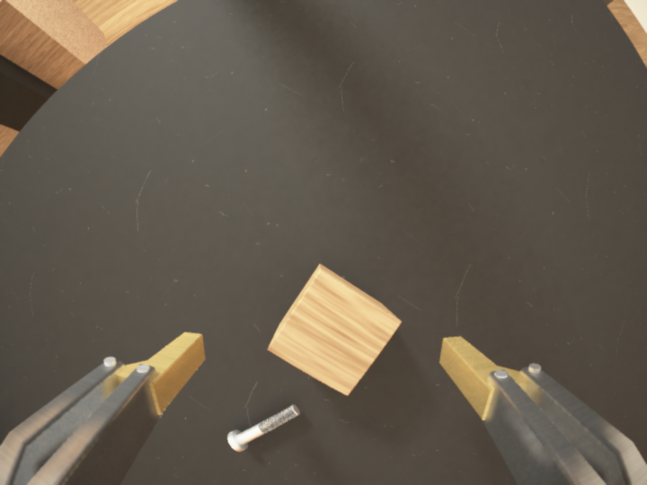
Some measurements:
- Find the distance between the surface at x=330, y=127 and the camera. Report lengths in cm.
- 17.1 centimeters
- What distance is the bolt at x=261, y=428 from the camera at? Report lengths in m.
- 0.158 meters
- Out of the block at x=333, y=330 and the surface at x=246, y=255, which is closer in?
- the block at x=333, y=330
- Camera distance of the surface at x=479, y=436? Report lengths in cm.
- 17.1 centimeters
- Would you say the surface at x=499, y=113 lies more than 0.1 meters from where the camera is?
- yes
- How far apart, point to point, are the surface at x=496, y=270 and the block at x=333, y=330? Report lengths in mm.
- 122 millimeters
